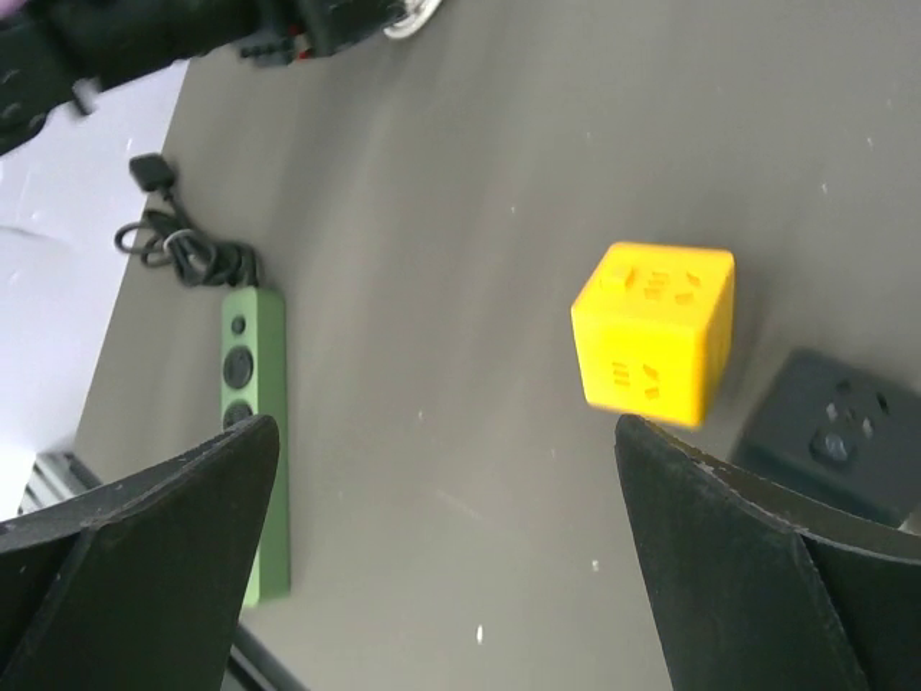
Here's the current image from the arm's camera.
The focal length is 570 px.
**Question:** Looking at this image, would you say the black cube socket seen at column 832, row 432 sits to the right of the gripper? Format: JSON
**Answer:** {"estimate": true}

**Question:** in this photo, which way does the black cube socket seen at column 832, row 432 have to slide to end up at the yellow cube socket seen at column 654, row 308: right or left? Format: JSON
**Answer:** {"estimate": "left"}

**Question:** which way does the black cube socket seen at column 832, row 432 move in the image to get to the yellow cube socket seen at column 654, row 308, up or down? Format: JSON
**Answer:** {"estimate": "up"}

